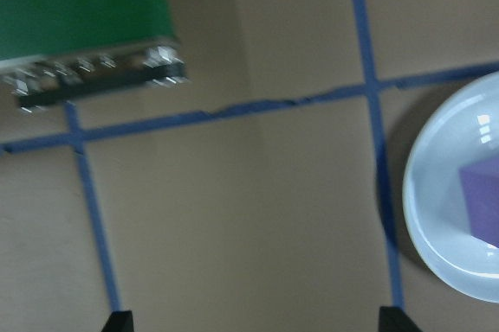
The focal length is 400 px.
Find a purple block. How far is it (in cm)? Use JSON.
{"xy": [480, 175], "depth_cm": 33.5}
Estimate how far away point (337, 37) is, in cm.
33.0
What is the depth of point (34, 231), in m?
0.348
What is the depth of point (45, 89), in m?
0.289
